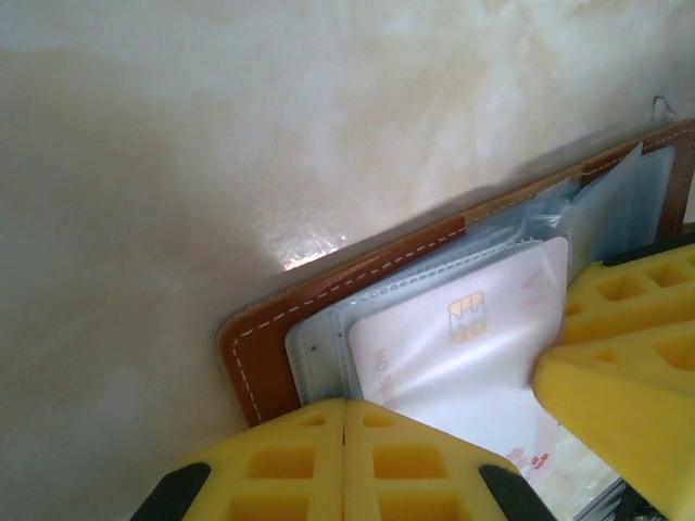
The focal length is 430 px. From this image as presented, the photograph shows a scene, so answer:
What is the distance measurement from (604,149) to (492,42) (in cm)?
5.6

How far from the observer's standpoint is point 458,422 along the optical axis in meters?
0.10

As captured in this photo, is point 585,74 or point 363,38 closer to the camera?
point 363,38

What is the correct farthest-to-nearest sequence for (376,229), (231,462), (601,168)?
(601,168) > (376,229) > (231,462)

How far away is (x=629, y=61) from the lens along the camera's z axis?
0.356ft

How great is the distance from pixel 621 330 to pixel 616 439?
0.03 metres

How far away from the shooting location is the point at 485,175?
0.10 meters

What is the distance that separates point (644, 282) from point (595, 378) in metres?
0.04

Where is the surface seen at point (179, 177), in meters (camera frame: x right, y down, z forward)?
(-0.023, -0.013, 0.062)

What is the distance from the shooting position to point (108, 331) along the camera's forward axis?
64mm

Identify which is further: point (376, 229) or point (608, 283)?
point (608, 283)

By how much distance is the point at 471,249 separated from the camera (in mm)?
91

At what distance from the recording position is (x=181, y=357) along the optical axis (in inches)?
2.85

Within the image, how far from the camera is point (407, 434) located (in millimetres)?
73

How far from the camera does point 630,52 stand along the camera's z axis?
0.11 m

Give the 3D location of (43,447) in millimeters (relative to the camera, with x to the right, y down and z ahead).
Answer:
(-46, 29, 66)

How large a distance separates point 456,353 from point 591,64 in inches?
3.00

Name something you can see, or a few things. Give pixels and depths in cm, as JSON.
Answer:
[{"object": "chip card", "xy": [456, 335], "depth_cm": 9.2}]
